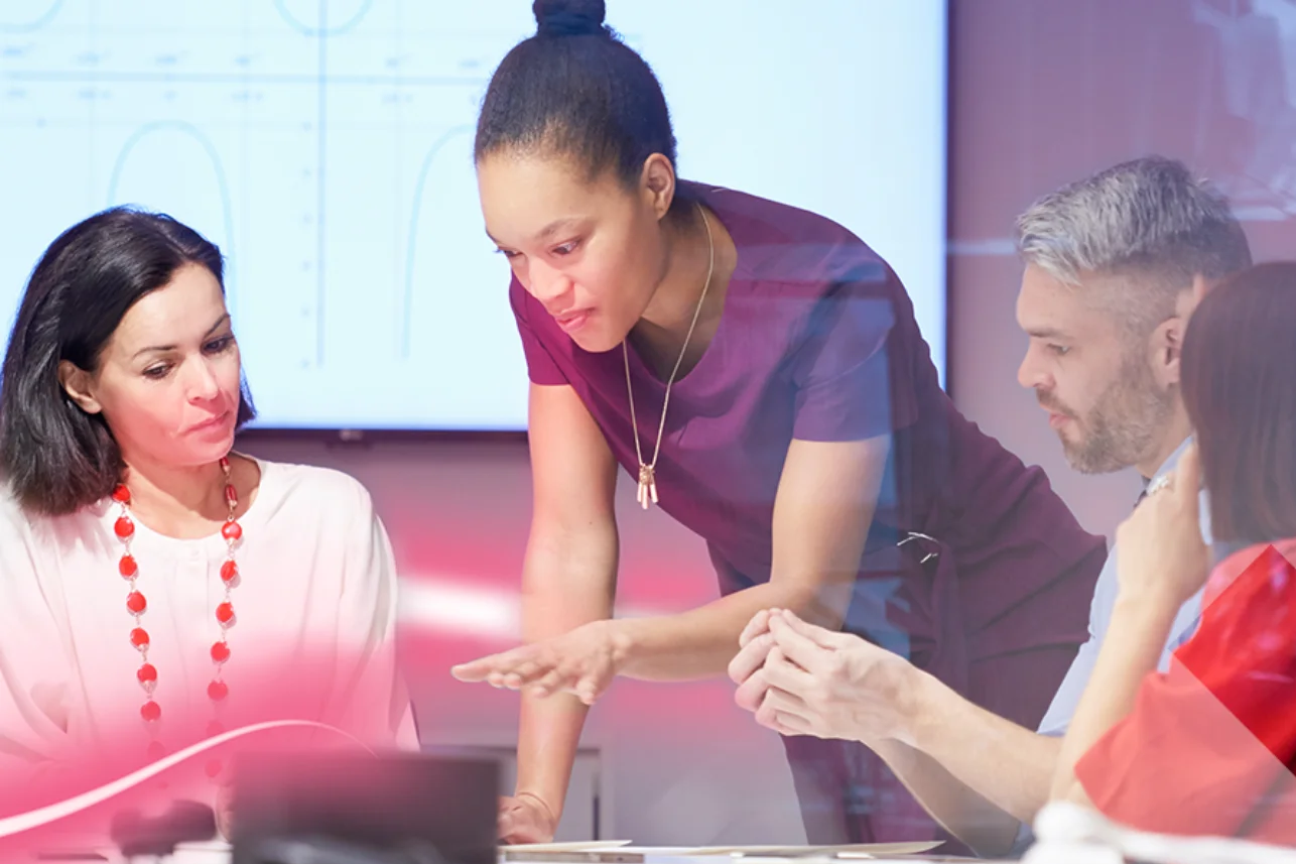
The red beaded necklace seen at [218, 612] has a depth from the camera of 1.8 m.
The segment joining the man with grey hair seen at [1102, 424] and the red beaded necklace seen at [218, 612] has a length of 0.7 m.
Measured in 3D, the distance from pixel [1008, 77] to the gold pendant necklace seen at [666, 405] is 0.4 m.
